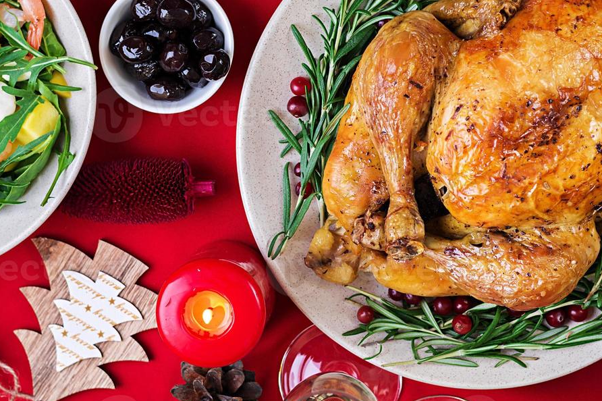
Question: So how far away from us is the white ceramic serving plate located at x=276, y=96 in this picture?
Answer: 63.8 centimetres.

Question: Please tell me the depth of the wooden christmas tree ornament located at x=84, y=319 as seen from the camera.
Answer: 67.3 centimetres.

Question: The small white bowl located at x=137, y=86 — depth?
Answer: 63.6 centimetres.

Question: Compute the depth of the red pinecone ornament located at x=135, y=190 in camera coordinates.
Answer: 64.8 centimetres.

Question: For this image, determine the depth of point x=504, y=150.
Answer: 55.6 centimetres.

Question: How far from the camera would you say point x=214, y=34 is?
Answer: 62.1 centimetres.

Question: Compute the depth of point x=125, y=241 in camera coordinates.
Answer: 67.6 centimetres.

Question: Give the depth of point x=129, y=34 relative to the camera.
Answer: 61.7 centimetres.

